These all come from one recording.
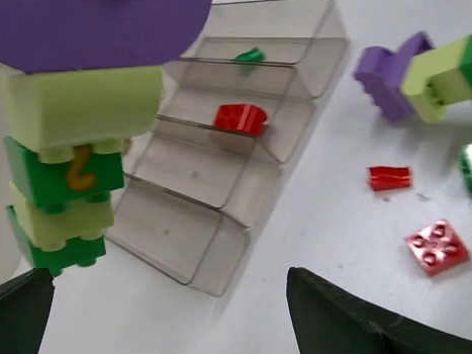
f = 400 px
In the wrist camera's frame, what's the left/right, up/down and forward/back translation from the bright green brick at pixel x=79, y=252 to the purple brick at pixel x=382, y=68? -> right 208 mm; up 143 mm; forward 155 mm
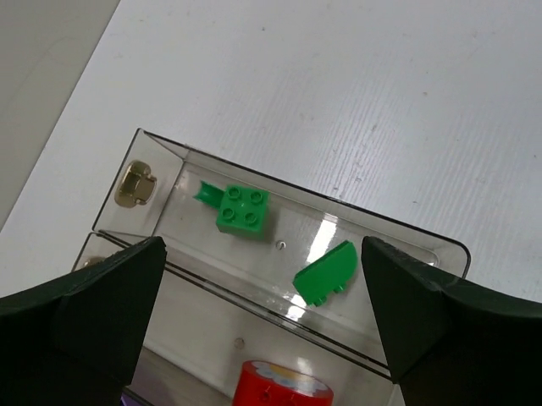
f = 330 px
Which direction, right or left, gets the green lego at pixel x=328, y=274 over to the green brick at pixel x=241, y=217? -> left
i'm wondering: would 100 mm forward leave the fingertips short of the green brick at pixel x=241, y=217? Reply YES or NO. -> NO
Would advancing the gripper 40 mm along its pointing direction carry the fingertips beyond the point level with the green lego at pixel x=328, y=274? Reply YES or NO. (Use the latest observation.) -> YES
